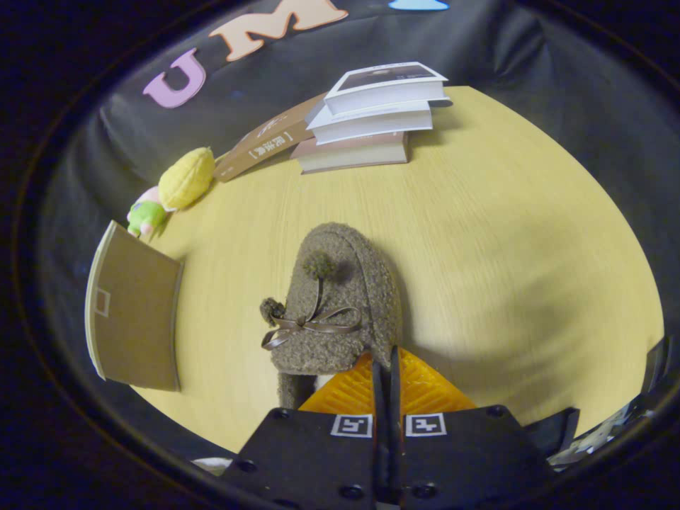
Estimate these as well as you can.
In camera coordinates, the fuzzy brown shoe at column 338, row 298 has a depth of 15.2 centimetres.
In the comparison between the slim brown carton at column 263, row 145 and the wooden table at column 533, row 248, the closer to the camera is the wooden table.
Point column 547, row 250 appears at a camera distance of 16.6 centimetres.
The difference in camera distance, point column 280, row 251 minus point column 467, row 363, is 13.9 centimetres.
Point column 584, row 212 lies at roughly 15.5 centimetres from the camera.
